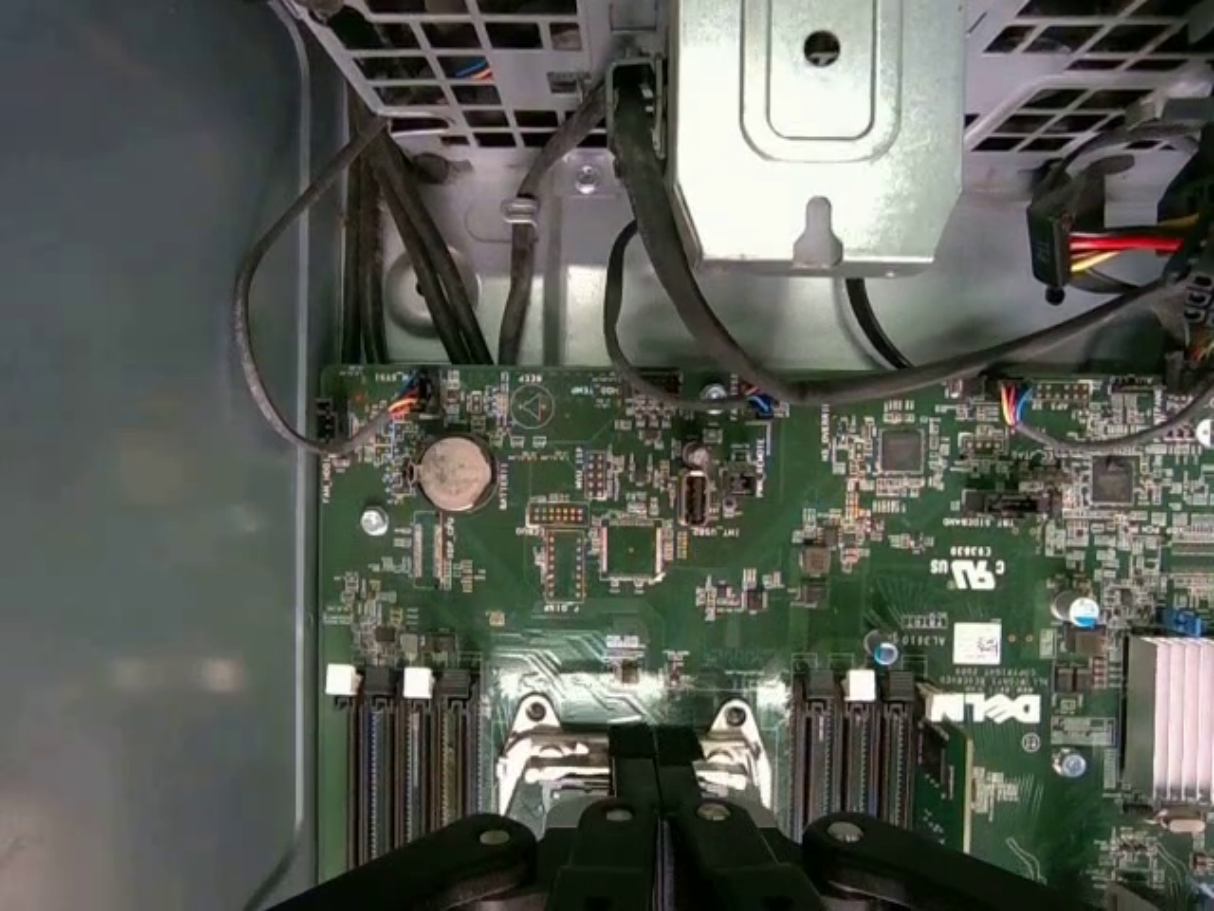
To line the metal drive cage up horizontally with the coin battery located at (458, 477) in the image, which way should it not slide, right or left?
right
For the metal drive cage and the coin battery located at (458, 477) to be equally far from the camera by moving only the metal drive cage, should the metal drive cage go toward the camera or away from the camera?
away from the camera
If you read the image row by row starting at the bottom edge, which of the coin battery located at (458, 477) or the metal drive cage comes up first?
the coin battery
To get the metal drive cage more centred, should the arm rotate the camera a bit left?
no
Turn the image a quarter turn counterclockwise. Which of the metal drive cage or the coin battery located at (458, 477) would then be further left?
the metal drive cage
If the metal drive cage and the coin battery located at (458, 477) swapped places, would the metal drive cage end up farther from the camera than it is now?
yes
